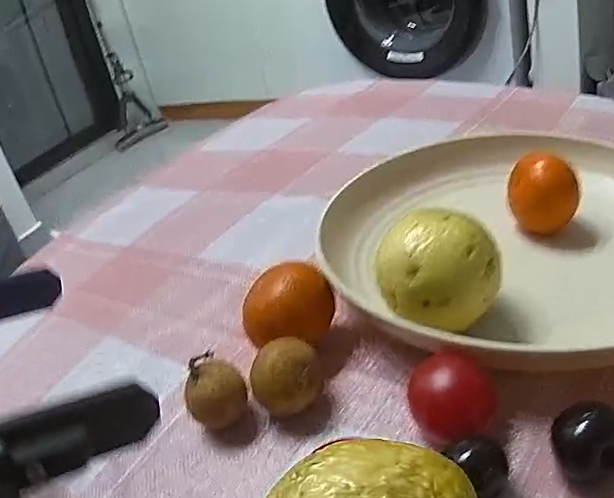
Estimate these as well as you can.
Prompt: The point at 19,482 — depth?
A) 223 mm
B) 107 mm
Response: B) 107 mm

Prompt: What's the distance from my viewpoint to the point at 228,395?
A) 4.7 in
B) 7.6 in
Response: B) 7.6 in

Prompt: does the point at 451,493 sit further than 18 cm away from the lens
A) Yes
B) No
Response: B) No

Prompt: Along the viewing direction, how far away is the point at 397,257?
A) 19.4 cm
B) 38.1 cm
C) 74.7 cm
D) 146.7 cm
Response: A) 19.4 cm

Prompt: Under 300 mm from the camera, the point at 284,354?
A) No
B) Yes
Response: B) Yes

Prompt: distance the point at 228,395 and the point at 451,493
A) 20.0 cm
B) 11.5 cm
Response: B) 11.5 cm

